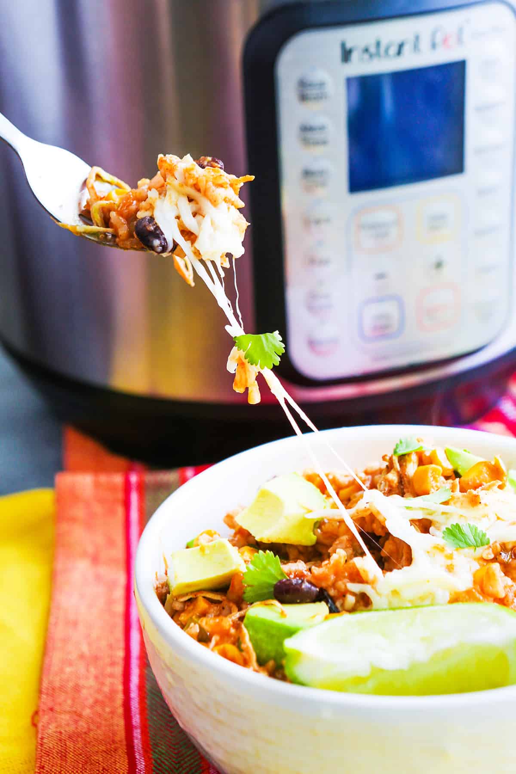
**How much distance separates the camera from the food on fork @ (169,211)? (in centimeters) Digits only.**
42.7

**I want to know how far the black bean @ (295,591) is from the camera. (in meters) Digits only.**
0.396

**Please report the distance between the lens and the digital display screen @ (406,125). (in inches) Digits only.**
20.8

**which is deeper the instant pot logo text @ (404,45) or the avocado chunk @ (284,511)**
instant pot logo text

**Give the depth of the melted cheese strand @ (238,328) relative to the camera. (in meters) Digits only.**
0.433

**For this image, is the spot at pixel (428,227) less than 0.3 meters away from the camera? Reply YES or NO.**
NO

